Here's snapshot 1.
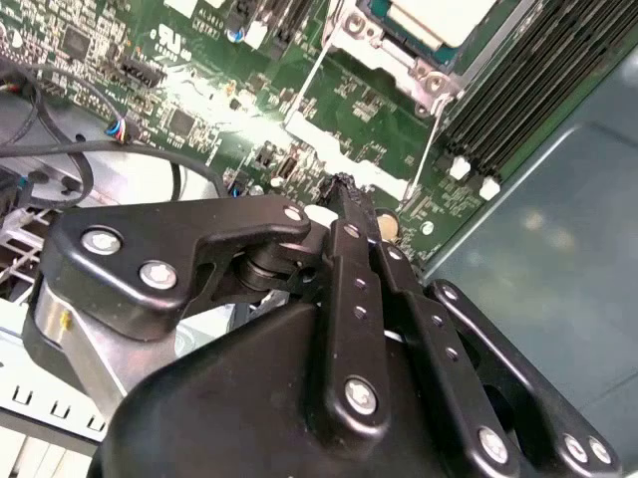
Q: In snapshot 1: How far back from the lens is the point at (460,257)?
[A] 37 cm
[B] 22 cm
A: B
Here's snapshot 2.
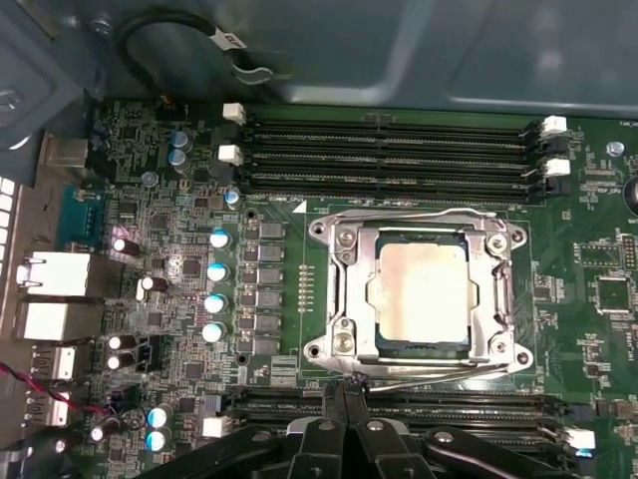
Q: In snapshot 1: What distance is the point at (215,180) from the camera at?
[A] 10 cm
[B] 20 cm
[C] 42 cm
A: B
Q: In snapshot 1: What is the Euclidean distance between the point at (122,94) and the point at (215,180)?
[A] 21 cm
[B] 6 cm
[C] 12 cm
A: B
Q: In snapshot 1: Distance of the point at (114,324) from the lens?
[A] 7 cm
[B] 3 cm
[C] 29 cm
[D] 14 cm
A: A
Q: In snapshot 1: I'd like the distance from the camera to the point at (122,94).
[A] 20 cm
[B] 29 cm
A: A
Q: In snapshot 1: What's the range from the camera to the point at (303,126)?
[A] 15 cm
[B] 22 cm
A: A
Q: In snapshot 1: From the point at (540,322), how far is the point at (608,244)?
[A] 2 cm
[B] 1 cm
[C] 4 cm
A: C
